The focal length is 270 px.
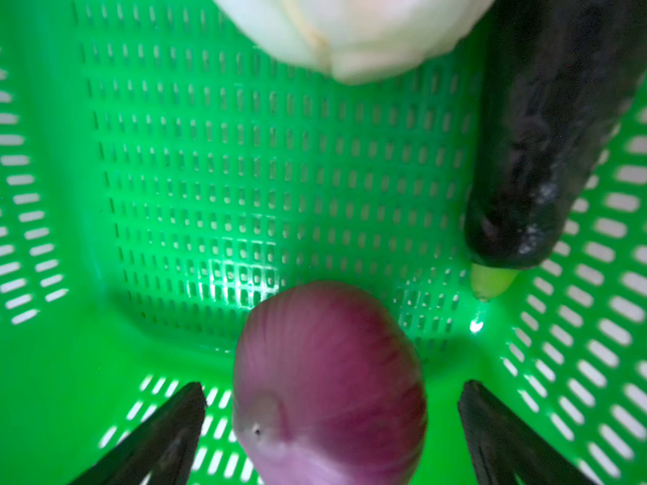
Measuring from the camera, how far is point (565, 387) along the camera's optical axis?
0.090 metres

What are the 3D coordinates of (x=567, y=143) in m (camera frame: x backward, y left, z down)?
(-0.072, -0.067, -0.025)

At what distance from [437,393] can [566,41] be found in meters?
0.138

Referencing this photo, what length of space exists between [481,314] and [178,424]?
123 millimetres

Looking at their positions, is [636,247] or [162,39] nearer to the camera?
[636,247]

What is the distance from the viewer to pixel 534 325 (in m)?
0.102

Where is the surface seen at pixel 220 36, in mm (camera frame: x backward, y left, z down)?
(-100, 38, -71)

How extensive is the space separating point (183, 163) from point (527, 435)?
0.146m

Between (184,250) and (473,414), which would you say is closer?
(473,414)

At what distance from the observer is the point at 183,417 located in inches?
3.28

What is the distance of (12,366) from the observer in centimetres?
11.6

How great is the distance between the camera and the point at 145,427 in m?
0.074

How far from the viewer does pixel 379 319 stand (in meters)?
0.102

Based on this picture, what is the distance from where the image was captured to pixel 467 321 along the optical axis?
124mm

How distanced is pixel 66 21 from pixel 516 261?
0.611 feet

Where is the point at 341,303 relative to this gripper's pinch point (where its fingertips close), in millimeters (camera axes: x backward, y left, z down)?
(-6, -5, -29)

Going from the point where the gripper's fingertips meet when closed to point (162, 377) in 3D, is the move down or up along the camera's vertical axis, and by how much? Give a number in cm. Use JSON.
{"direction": "down", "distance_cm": 2.1}

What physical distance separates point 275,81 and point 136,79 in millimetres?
57

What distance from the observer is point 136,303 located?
149mm

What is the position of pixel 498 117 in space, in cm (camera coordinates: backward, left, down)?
(-8.0, -5.3, -3.5)

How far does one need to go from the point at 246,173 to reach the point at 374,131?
55 millimetres

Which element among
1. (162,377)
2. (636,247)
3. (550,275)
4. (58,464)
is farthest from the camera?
(162,377)

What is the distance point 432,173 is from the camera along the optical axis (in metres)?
0.105

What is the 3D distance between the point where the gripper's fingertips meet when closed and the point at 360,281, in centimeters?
4.7

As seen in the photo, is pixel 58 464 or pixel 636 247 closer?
pixel 636 247

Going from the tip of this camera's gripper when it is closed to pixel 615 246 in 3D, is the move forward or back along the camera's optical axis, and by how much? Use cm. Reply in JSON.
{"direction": "back", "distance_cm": 1.8}

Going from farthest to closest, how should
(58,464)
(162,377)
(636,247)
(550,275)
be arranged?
(162,377) → (58,464) → (550,275) → (636,247)
